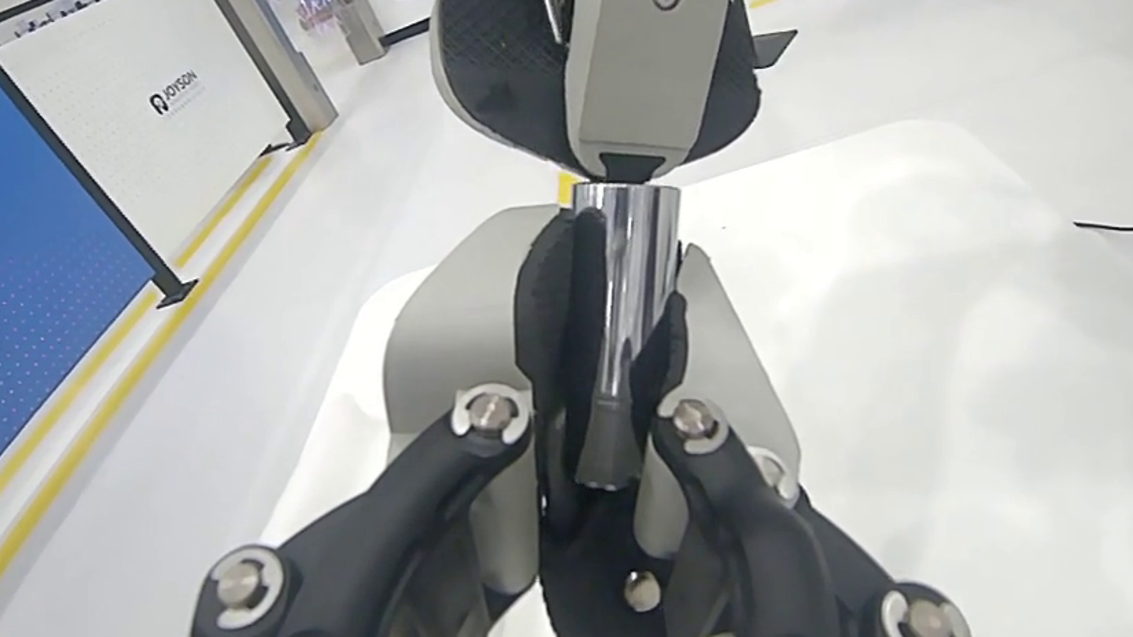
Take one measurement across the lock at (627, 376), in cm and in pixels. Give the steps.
Actual size ≈ 4.8 cm
Edge pixels: (626, 184), (628, 486)
Size in the image = √((628 − 626)² + (486 − 184)²) = 302 px
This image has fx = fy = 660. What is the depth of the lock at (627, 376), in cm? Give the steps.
Distance = focal length × actual size / size in the image = 660 × 4.8 / 302 = 10.5 cm
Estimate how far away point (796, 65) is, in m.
2.26
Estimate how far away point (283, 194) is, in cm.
324.0
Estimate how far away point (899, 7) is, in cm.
232.5
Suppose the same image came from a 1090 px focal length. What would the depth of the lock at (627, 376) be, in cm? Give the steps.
Distance = focal length × actual size / size in the image = 1090 × 4.8 / 302 = 17.3 cm
